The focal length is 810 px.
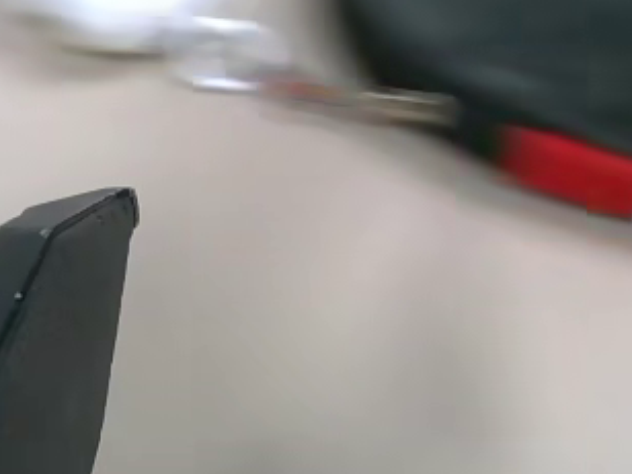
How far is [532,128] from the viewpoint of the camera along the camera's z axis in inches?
7.22

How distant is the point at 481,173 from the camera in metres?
0.196

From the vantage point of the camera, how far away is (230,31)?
0.214m

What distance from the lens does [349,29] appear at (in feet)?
0.689

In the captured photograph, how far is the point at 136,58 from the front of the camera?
208 mm

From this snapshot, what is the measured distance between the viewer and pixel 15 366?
6.7 centimetres

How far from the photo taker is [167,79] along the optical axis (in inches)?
8.04
